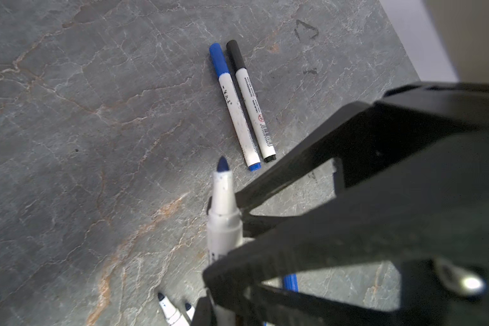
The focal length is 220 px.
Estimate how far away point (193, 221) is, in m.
0.20
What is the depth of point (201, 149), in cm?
22.0
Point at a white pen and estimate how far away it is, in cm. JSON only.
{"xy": [224, 224], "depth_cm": 7.7}
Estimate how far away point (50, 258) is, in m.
0.16
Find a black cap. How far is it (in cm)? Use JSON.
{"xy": [233, 46], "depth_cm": 24.4}
